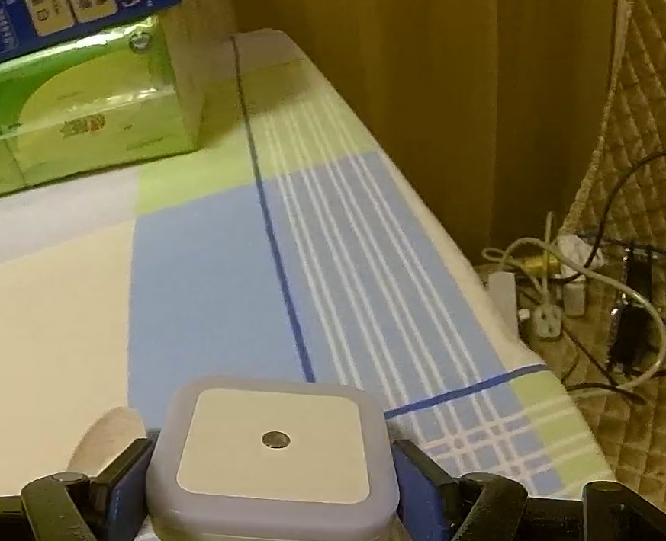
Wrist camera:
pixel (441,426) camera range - 19.9 centimeters
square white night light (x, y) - (274,472)
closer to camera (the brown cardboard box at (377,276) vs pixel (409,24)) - Not in the image
